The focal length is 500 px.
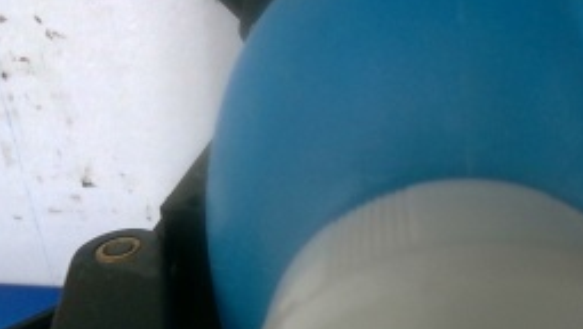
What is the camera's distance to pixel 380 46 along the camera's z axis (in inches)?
2.99

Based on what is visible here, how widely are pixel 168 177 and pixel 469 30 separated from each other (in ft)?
0.844

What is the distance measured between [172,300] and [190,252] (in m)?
0.017

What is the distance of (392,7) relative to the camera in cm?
7.7

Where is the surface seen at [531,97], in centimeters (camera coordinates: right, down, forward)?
(3.6, -1.0, 7.0)

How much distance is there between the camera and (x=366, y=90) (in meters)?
0.076

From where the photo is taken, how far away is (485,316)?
1.94 inches

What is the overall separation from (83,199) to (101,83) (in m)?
0.078

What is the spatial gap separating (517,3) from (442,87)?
1.9 cm

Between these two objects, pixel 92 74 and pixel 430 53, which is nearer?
pixel 430 53

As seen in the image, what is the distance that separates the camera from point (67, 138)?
1.017ft

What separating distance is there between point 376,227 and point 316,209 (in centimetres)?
1.6

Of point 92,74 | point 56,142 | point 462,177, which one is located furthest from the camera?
point 56,142

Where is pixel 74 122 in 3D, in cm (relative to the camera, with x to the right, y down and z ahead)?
(-12.5, -2.5, 30.5)

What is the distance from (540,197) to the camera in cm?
6.3

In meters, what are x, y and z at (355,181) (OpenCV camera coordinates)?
(0.010, 0.003, 0.075)

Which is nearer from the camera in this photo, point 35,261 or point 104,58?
point 104,58

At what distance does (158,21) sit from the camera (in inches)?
10.69

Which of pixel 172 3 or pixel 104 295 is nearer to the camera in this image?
pixel 104 295

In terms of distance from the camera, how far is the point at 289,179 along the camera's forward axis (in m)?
0.081

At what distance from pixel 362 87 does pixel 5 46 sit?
11.05 inches

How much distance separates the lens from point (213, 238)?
0.093 metres

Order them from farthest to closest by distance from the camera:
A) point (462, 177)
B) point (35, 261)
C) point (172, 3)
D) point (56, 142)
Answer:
point (35, 261) > point (56, 142) > point (172, 3) > point (462, 177)
